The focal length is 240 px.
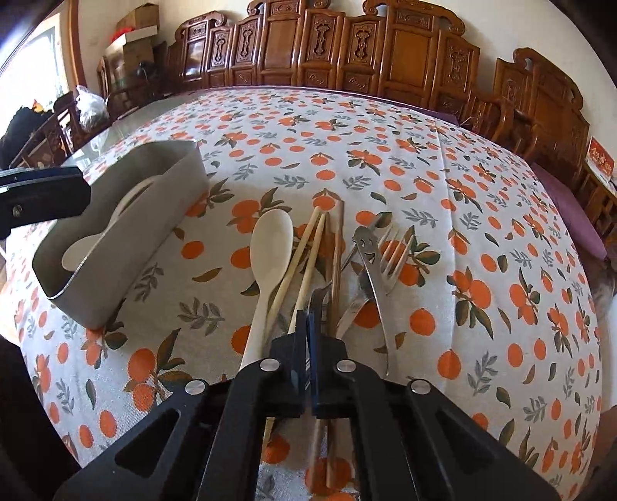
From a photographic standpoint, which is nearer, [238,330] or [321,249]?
[238,330]

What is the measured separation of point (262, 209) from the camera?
0.712 ft

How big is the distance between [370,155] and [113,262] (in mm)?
312

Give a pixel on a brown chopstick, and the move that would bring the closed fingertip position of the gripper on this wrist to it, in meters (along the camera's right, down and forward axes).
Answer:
(336, 262), offset (0.021, -0.035, 0.051)

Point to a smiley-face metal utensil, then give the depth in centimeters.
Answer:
(368, 254), 17.7 centimeters

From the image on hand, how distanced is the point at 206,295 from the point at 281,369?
0.106 metres

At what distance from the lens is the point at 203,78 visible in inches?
46.29

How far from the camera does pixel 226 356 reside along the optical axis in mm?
134

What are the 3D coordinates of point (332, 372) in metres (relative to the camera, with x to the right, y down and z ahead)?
(0.009, 0.041, 0.079)

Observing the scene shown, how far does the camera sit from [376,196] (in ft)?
0.761

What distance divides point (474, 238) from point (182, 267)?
277 millimetres

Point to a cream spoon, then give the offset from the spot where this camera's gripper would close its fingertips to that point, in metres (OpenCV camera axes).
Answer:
(270,247), offset (-0.029, -0.046, 0.047)

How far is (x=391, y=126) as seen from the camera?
37.4cm

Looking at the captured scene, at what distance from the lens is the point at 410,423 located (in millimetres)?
54

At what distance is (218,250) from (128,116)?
0.919 meters

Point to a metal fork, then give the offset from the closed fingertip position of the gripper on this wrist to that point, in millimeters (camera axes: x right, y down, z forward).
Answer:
(390,258), offset (65, -38, 54)

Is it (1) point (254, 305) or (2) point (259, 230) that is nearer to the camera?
(1) point (254, 305)

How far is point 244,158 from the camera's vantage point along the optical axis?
0.281 metres

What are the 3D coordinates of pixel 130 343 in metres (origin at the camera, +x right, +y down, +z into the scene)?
(-0.131, 0.062, 0.132)

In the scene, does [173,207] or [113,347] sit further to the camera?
[173,207]

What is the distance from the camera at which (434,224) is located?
210mm
